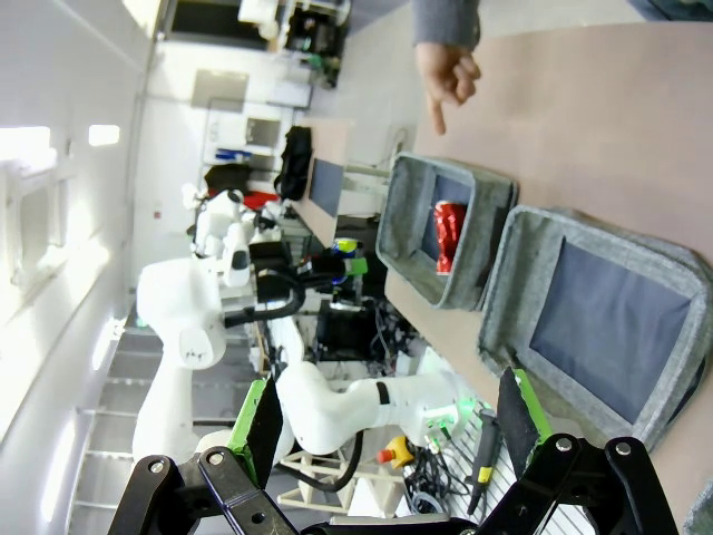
- Could you estimate how far the spot at pixel [109, 494] is from the camera (metres)? A rough figure will do.
- 2.7 m
- Tell which is farther away: the spot at pixel [224, 488] or the spot at pixel [662, 130].
- the spot at pixel [662, 130]
- Check whether the distance from the camera to the spot at pixel [277, 119] exceeds 2 m.
- yep
- Assess if the spot at pixel [368, 46] is at a larger distance from the camera than the spot at pixel [318, 187].
- yep
- Depth of the spot at pixel [90, 501] from the viewer (metres)? A rough figure will do.
- 2.6 m
- How far is the spot at pixel [318, 187] away from the spot at pixel [368, 46] (metres)? A rough figure will do.
- 2.3 m
